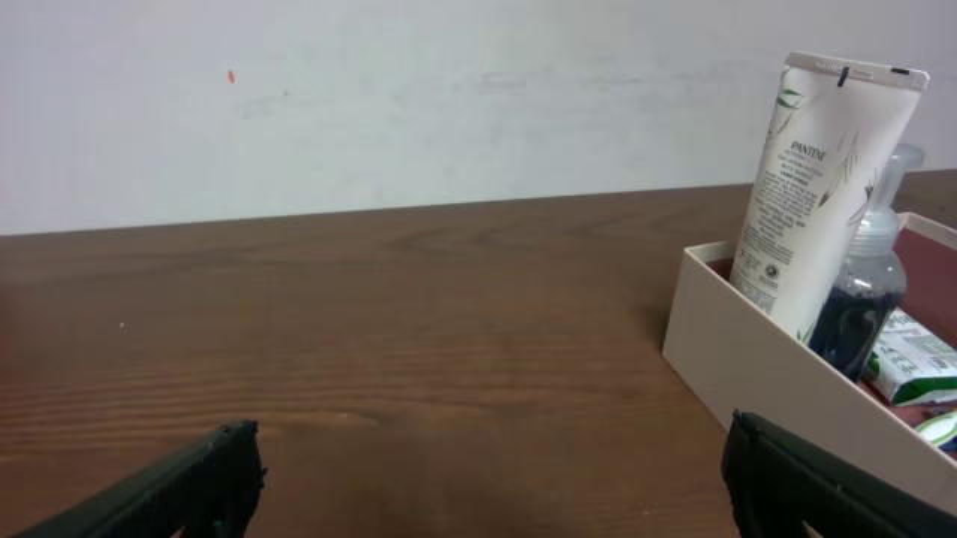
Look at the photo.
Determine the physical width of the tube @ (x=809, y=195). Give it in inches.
~2.2 in
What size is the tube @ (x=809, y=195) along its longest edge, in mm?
~126 mm
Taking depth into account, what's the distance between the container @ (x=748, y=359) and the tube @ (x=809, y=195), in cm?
~9.4 cm
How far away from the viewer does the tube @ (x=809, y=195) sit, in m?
~0.238 m
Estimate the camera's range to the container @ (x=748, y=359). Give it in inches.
~10.7 in
